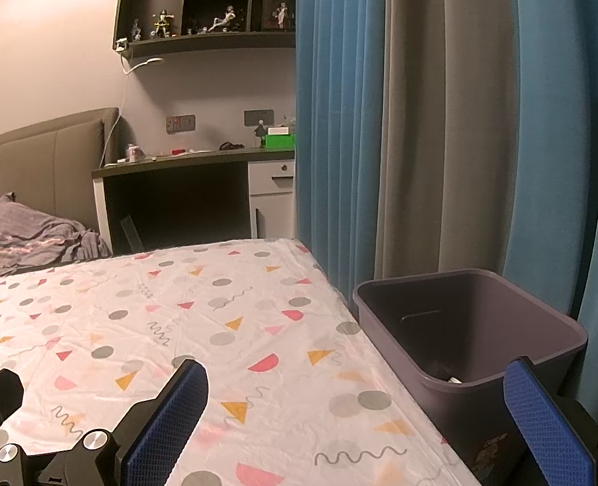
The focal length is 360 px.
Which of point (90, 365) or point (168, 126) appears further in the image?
point (168, 126)

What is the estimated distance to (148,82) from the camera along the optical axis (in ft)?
5.967

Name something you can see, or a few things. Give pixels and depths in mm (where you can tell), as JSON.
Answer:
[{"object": "small pale scrap", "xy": [453, 380]}, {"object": "dark purple bin", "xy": [473, 338], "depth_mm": 516}]

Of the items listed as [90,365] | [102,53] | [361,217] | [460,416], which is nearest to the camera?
[460,416]

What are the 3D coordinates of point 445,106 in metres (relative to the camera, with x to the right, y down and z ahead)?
(0.233, -0.229, 0.529)

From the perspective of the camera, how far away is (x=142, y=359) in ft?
1.266

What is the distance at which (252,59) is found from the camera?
1.915m

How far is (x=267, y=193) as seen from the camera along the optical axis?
158.4 centimetres

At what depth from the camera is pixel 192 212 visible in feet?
5.807

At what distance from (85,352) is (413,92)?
631 millimetres

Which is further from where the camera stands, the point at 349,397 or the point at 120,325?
the point at 120,325

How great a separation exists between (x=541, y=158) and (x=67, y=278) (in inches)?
33.46

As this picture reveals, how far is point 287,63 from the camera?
77.05 inches

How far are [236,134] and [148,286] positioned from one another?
160.7 cm

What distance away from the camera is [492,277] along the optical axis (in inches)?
18.82

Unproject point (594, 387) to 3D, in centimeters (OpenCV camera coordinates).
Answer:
(32.0, 15.7, 27.2)

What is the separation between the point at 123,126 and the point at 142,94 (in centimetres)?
21.2

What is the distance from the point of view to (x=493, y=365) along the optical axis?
1.553 ft
